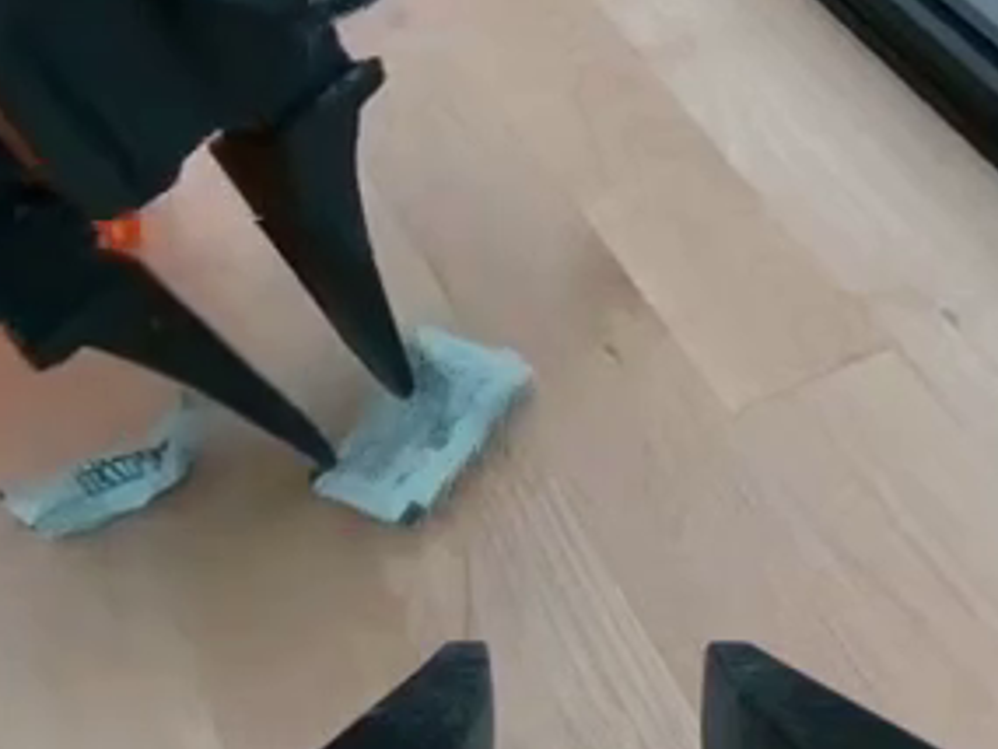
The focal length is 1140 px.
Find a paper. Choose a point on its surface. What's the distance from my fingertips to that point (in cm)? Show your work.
Where the fingertips would meet: pixel (595, 686), depth ≈ 10.9 cm
Paper: pixel (68, 505), depth ≈ 27.0 cm
Ahead = object depth - fingertip depth = 27.0 - 10.9 = 16.1 cm
Right of the fingertips ≈ -11.0 cm
Down from the fingertips ≈ -1.5 cm
Total distance = sqrt(ahead^2 + right^2 + down^2) = sqrt(16.1^2 + (-11.0)^2 + (-1.5)^2) = 19.6 cm
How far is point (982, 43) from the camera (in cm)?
33.1
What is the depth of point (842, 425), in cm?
27.8
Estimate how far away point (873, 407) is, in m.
0.281
